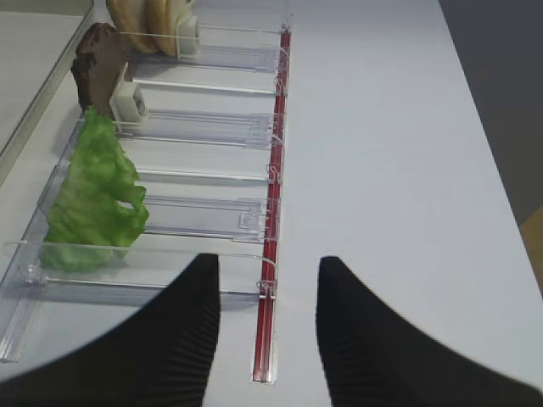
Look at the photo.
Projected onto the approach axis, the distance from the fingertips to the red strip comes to 13.7 cm.
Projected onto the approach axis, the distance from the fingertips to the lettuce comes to 15.2 cm.
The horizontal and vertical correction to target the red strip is 0.4 cm to the left and 11.6 cm down.
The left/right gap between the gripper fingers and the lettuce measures 12.4 cm to the left.
